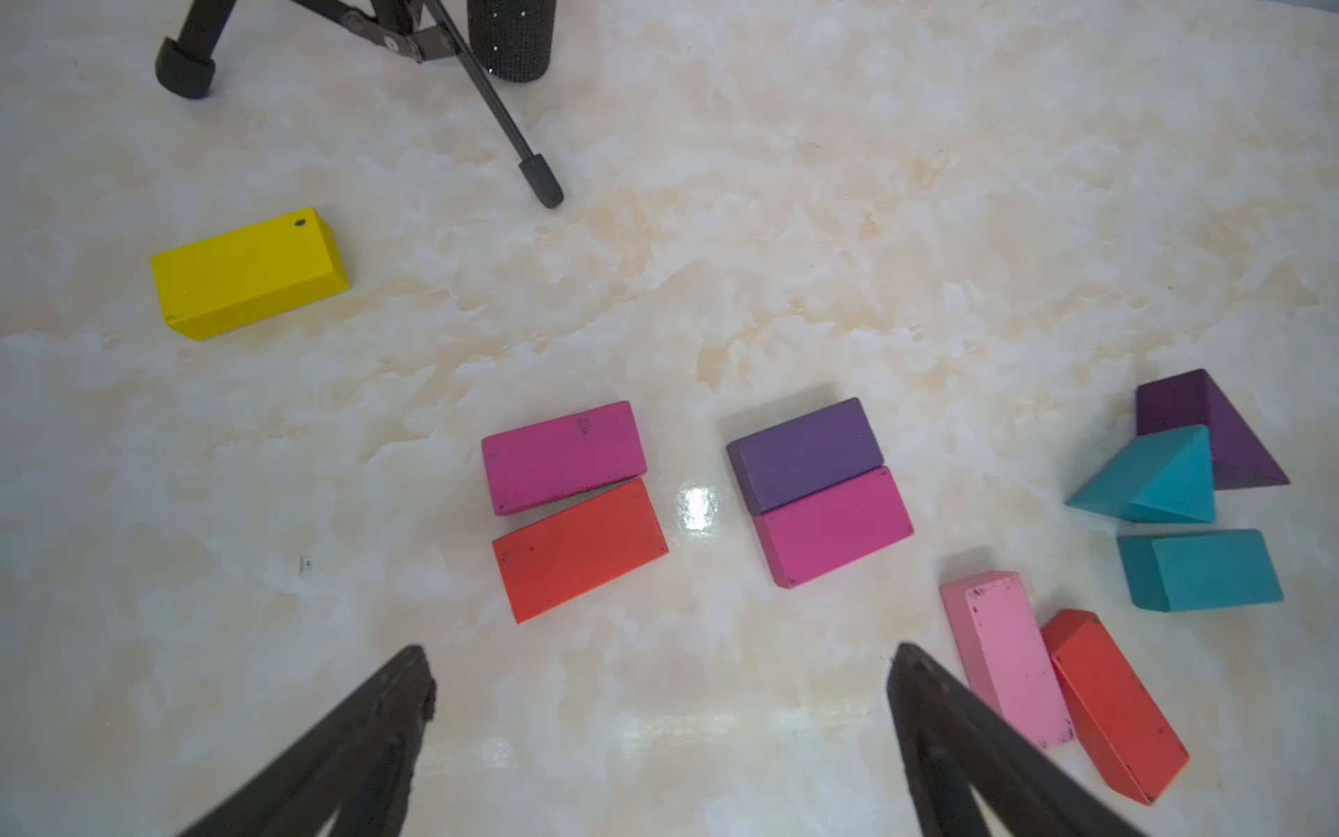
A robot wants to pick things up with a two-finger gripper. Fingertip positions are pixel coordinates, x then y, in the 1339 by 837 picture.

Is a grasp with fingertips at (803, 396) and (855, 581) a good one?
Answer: Yes

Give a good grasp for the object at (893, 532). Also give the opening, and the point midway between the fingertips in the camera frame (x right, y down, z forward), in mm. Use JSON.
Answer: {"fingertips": [[725, 525], [893, 458]], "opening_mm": 83, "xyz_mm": [65, 34, 204]}

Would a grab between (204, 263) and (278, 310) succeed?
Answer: No

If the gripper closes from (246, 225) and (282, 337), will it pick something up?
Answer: Yes

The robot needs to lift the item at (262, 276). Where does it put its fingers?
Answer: [[141, 301], [377, 258]]

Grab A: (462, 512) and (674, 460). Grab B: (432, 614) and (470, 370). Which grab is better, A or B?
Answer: A

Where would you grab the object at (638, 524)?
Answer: [[467, 538], [672, 477]]

